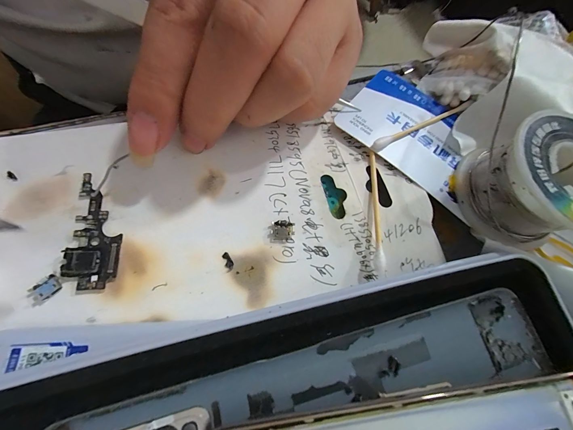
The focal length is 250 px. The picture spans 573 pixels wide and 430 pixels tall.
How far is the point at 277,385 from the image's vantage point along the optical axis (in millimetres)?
77

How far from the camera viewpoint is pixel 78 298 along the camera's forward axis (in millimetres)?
94

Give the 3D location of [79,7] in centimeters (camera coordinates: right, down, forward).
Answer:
(-17.3, -17.4, 21.1)

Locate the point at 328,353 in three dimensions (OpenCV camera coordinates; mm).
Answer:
(14, 45, 81)

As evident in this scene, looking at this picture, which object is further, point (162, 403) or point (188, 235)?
point (188, 235)

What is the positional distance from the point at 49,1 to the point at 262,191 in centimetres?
27.1

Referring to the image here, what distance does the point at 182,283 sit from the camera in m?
0.099

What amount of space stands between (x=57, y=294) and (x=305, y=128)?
0.124 metres

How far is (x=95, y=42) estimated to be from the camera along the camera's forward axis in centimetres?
24.4

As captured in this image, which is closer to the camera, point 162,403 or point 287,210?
point 162,403

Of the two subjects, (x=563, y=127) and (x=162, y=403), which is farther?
(x=563, y=127)

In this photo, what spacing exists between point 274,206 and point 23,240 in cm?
9.7

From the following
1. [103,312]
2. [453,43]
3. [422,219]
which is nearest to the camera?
[103,312]

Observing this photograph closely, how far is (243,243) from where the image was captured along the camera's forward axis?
10.6 centimetres

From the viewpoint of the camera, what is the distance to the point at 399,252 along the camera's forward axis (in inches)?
4.35

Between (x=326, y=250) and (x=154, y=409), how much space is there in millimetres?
77

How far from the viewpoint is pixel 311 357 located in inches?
3.17

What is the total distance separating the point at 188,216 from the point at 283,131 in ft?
0.203

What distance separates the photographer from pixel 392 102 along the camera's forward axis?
13.5 cm

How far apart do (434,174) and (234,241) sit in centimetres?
10.1

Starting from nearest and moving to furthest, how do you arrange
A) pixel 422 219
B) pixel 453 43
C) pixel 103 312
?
pixel 103 312, pixel 422 219, pixel 453 43

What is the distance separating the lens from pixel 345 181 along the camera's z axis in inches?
4.63

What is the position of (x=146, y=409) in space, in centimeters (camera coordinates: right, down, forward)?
(-3.9, 5.5, 7.1)
